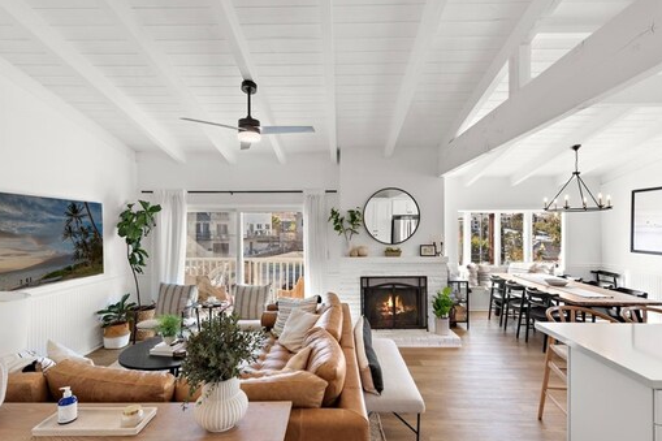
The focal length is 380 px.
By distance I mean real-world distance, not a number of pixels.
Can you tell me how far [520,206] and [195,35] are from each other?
20.4 feet

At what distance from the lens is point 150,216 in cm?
518

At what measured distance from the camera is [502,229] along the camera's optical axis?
7141mm

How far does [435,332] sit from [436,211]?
1.72 meters

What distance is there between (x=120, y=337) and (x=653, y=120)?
23.7 ft

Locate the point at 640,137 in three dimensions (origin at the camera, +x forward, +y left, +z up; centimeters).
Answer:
(505, -415, 111)

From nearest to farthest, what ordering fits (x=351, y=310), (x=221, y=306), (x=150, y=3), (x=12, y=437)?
(x=12, y=437) < (x=150, y=3) < (x=221, y=306) < (x=351, y=310)

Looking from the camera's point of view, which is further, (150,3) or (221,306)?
(221,306)

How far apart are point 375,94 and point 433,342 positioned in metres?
3.20

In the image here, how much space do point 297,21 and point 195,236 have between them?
3989 mm

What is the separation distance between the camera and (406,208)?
5.49m

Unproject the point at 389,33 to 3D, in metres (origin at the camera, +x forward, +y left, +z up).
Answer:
(2.93, -0.45, 1.44)

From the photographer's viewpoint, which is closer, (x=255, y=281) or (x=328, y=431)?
(x=328, y=431)

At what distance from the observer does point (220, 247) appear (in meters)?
5.90

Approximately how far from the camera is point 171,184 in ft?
18.9

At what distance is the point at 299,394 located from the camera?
184 centimetres

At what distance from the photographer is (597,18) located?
2.68 m

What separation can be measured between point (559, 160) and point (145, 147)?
255 inches

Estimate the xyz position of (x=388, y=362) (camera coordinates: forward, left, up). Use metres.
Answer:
(3.00, -0.46, -1.15)

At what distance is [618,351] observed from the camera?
189 centimetres

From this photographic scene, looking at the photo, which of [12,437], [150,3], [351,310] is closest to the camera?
[12,437]

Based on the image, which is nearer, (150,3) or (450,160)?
(150,3)

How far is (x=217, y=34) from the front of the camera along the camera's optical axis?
2.96 meters
